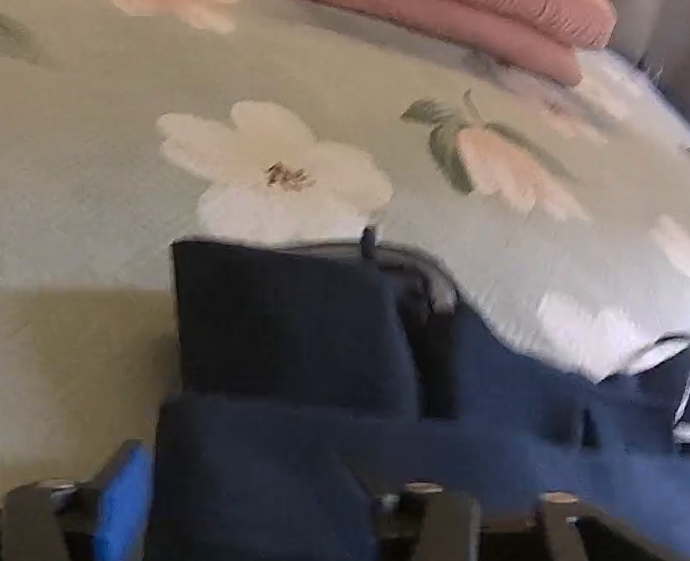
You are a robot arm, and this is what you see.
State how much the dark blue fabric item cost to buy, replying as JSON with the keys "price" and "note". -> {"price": null, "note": "The photo can't show what it cost."}
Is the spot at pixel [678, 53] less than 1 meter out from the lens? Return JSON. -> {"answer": false}
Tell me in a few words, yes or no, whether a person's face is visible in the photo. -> No, no face is visible.
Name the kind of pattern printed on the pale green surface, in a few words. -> Large flowers with some leaves
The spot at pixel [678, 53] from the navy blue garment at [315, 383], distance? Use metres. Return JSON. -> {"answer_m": 2.334}
